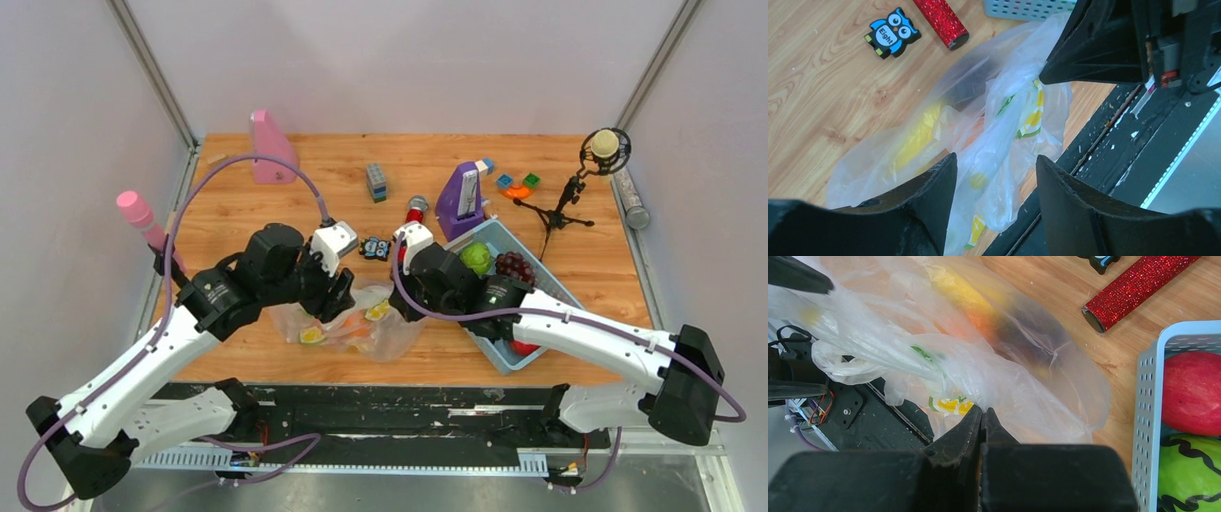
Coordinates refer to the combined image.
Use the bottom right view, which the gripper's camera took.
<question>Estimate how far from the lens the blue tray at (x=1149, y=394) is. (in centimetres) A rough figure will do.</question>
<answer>21 cm.</answer>
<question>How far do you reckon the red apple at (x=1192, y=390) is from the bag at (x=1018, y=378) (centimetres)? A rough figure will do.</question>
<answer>16 cm.</answer>
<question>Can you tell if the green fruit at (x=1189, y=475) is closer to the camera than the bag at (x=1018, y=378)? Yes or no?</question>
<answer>No.</answer>
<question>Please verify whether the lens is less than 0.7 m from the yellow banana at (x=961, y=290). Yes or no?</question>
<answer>Yes.</answer>
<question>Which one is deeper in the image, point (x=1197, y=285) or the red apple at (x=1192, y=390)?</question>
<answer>Point (x=1197, y=285).</answer>
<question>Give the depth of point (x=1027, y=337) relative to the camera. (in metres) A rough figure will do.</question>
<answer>0.27 m.</answer>
